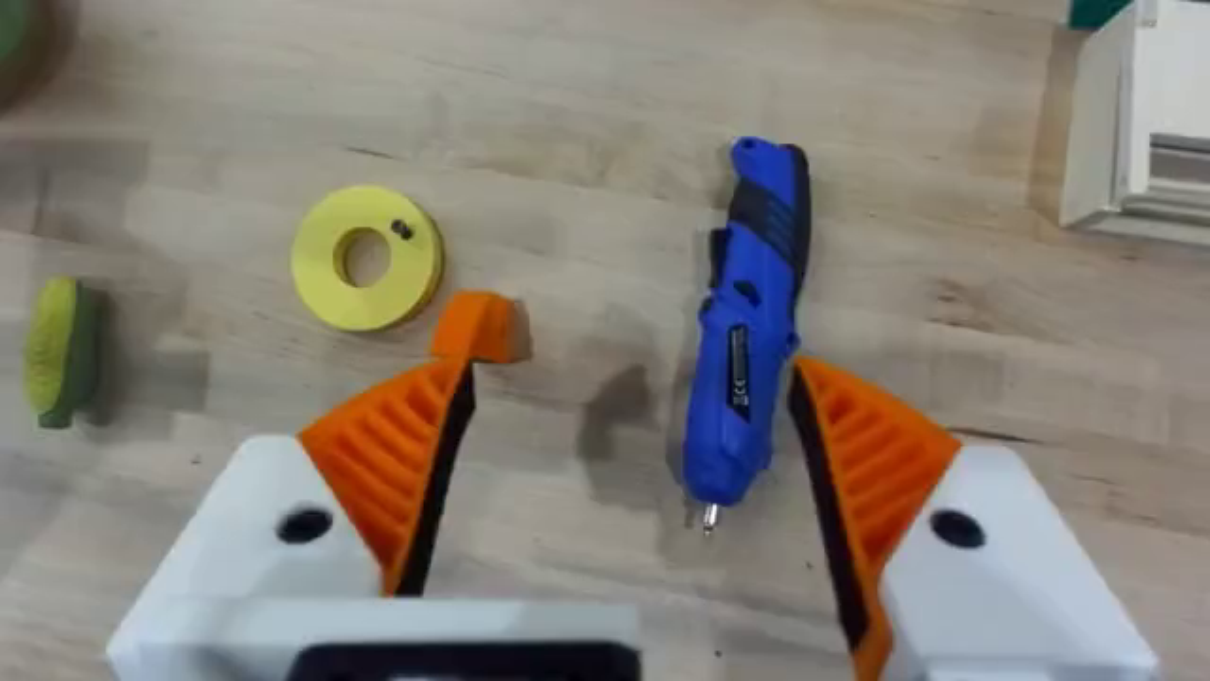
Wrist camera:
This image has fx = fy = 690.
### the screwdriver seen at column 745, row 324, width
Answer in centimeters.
5.4 centimeters or so.

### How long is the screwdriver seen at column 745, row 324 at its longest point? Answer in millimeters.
close to 199 millimeters

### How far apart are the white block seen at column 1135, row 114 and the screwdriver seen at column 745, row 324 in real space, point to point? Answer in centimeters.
Roughly 21.9 centimeters in a straight line.

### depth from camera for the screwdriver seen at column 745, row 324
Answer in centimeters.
36.9 centimeters or so.

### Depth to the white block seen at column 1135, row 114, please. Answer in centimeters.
Its depth is about 34.5 centimeters.

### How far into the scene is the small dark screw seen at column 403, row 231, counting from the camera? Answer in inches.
Depth: 16.1 inches.

